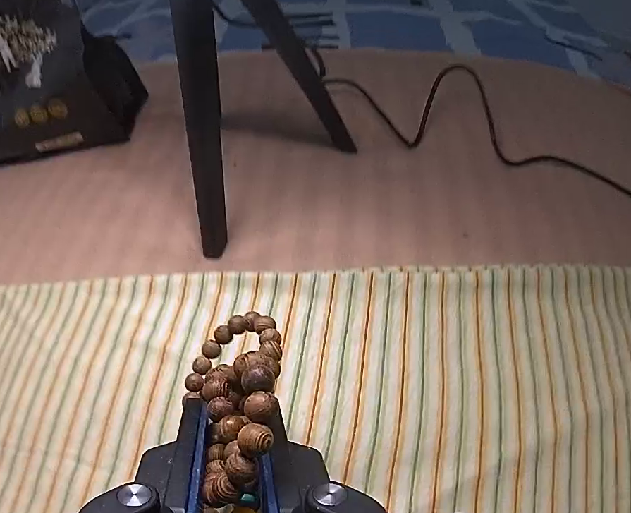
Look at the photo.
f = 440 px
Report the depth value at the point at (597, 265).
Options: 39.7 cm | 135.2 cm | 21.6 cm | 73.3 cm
21.6 cm
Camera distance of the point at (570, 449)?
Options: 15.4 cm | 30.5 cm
15.4 cm
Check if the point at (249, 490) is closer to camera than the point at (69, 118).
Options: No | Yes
Yes
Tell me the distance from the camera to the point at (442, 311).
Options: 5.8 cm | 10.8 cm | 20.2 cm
20.2 cm
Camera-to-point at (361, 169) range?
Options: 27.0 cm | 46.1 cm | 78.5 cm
27.0 cm
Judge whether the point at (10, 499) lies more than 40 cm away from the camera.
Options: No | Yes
No
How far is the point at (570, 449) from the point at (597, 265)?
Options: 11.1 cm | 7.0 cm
11.1 cm
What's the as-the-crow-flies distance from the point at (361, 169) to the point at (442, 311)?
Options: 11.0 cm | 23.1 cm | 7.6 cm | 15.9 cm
11.0 cm
